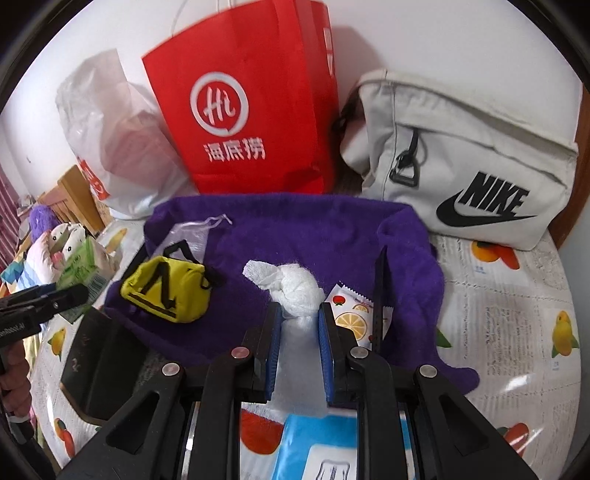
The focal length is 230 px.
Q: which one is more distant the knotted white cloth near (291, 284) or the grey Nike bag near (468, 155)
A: The more distant is the grey Nike bag.
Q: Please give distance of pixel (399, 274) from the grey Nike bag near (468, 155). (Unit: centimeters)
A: Roughly 14.3 cm in a straight line.
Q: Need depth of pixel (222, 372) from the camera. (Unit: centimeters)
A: Somewhere near 6.1 cm.
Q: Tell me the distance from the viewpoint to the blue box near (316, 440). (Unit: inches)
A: Its depth is about 3.7 in.
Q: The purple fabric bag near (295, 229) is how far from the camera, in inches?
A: About 10.6 in.
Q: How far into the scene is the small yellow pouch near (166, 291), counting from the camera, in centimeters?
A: I'd estimate 21.7 cm.
